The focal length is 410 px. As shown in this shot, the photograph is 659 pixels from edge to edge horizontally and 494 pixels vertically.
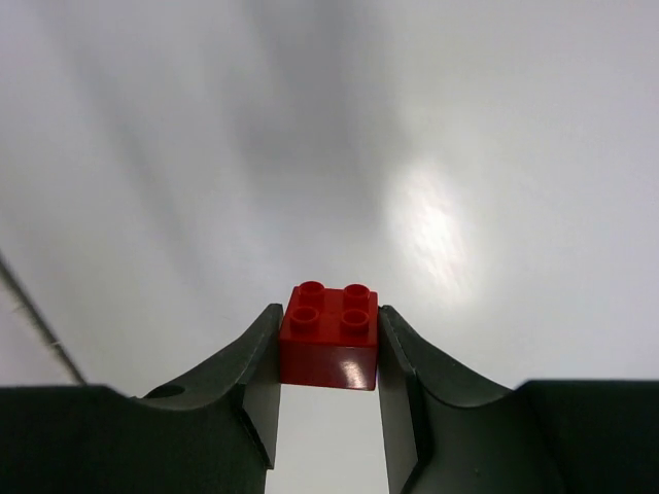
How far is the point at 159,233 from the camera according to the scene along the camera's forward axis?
0.827 feet

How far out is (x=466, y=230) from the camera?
236 mm

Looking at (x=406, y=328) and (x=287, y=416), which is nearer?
(x=406, y=328)

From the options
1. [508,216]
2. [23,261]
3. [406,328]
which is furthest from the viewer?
[23,261]

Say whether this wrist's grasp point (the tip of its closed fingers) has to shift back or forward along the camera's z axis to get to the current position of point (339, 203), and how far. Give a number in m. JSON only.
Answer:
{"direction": "forward", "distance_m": 0.087}

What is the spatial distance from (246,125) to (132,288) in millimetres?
135

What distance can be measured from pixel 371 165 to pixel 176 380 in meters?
0.172

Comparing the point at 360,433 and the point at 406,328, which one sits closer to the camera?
the point at 406,328

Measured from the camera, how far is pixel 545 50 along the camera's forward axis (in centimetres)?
20.1

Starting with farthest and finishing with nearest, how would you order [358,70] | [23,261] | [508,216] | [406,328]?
1. [23,261]
2. [508,216]
3. [358,70]
4. [406,328]

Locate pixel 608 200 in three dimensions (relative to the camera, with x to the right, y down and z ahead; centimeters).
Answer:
(15.1, -2.9, 22.3)

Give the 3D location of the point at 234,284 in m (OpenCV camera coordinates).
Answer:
(-0.066, 0.021, 0.260)

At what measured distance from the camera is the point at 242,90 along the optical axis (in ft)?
0.718

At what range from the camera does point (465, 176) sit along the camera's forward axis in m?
0.225

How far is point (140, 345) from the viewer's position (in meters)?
0.283

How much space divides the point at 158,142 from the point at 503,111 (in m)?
0.192

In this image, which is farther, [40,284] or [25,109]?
[40,284]

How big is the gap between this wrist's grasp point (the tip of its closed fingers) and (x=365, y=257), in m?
0.101

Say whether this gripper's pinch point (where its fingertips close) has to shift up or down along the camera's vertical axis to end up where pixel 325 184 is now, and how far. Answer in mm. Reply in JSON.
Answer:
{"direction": "up", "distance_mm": 60}

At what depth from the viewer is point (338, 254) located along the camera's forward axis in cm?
24.7

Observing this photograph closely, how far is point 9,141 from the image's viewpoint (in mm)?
240

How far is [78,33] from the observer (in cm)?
21.6

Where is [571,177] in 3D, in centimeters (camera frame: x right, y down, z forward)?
(12.9, -4.1, 22.1)

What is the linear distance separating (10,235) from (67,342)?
82 millimetres

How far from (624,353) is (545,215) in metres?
0.111

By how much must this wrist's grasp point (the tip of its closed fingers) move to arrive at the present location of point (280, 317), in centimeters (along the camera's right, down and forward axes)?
(-1.5, 0.0, -1.7)
